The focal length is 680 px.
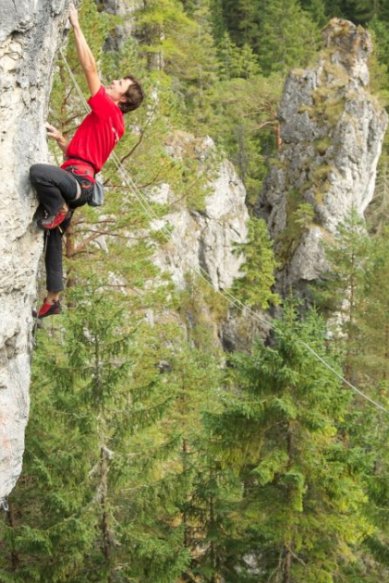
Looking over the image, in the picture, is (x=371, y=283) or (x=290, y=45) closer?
(x=371, y=283)

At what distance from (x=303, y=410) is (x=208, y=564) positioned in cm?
319

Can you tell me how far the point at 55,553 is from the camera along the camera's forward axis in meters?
7.90

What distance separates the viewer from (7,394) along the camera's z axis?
5313mm

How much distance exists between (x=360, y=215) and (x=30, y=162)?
979 inches

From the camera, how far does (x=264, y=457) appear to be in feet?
26.4

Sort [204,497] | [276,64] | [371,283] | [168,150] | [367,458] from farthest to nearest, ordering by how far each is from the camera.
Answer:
[276,64]
[168,150]
[371,283]
[204,497]
[367,458]

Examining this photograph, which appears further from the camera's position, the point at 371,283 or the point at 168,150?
the point at 168,150

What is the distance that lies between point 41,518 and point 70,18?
19.1 ft

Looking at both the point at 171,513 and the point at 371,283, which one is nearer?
the point at 171,513

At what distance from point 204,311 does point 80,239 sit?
499 inches

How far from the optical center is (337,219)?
28.1 metres

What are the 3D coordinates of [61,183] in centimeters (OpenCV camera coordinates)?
(-95, -77, 487)

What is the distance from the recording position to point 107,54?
514 inches

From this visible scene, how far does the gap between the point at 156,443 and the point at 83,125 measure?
5.40m

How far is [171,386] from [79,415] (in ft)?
11.4

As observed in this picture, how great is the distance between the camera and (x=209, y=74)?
30.3m

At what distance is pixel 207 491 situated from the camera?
31.2 ft

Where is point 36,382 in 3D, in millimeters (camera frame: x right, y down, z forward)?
(-2049, 1185, 8887)

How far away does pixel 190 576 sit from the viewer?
9839 mm

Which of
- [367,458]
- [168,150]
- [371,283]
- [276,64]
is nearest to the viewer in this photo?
[367,458]

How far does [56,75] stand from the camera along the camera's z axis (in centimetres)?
1072

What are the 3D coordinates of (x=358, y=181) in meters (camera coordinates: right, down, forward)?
(7.00, -4.68, 28.91)
